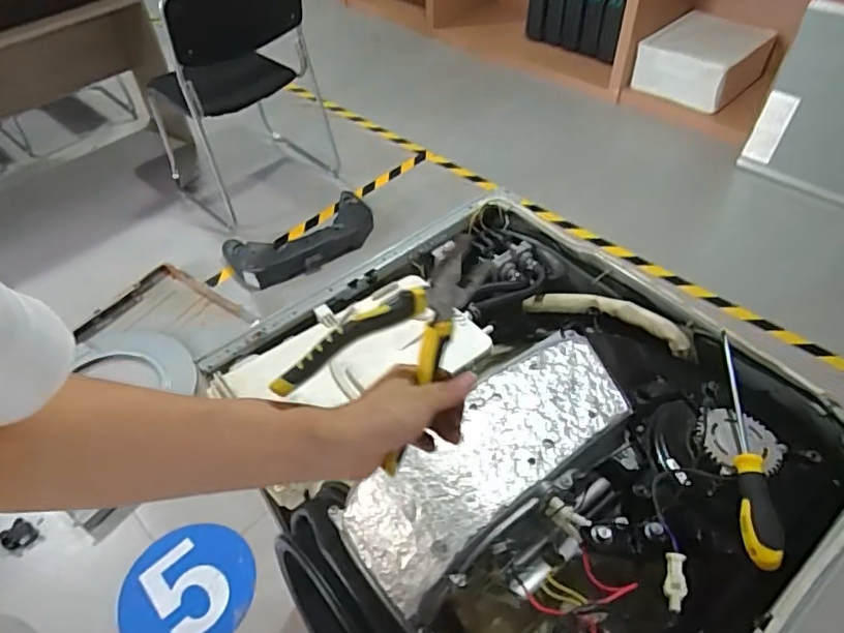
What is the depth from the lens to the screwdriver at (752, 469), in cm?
56.2
